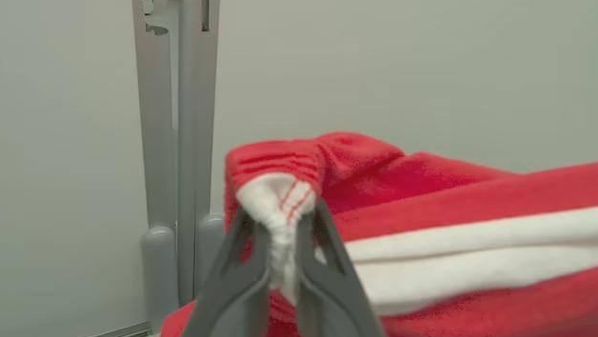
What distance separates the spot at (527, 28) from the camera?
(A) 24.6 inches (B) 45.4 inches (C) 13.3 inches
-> (A) 24.6 inches
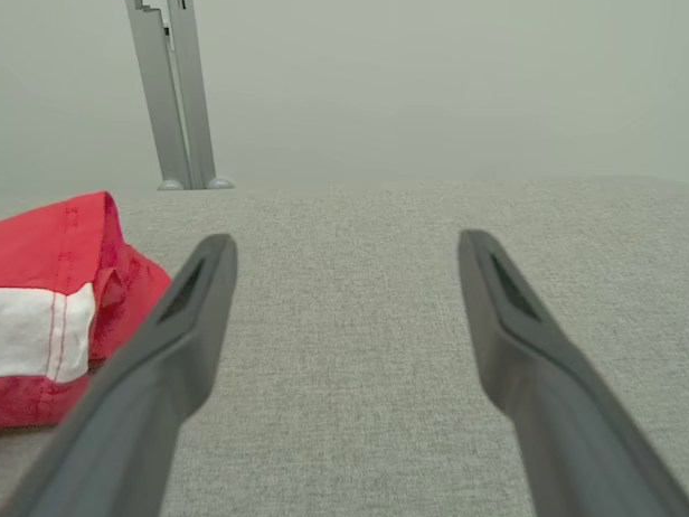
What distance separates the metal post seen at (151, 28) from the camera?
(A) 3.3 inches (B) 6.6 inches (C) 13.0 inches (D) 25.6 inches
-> (D) 25.6 inches
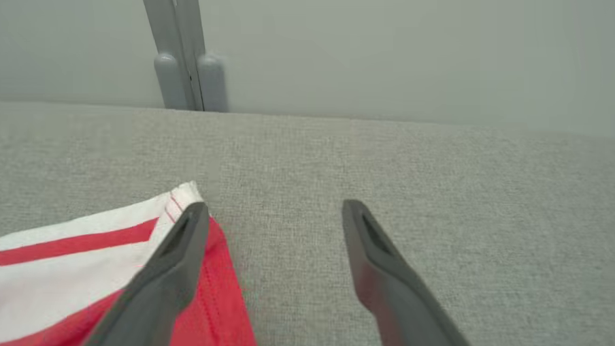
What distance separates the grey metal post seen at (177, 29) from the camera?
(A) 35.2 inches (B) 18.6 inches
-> (B) 18.6 inches
